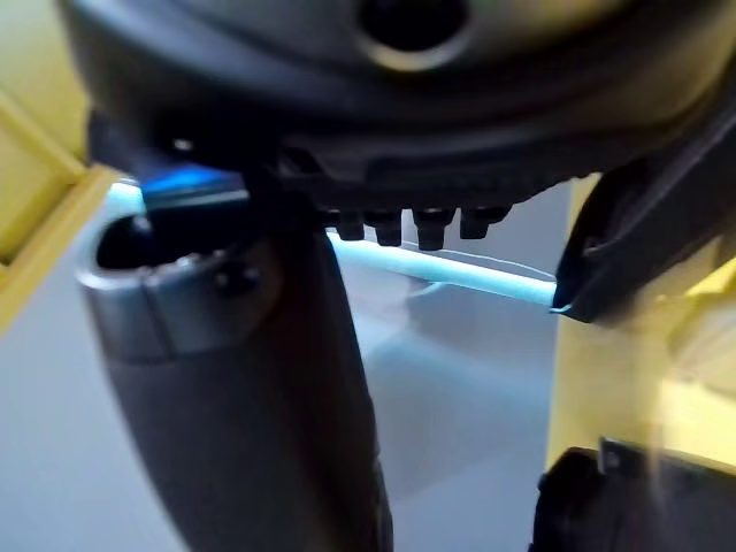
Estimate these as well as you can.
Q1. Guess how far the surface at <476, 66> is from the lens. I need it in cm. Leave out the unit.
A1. 4.7

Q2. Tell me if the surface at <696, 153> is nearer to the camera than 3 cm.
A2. no

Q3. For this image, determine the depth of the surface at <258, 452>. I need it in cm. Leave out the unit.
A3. 6.2

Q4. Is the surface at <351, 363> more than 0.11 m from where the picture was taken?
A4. no

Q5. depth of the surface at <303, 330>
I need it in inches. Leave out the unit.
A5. 2.5

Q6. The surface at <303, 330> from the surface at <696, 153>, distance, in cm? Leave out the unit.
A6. 8.7

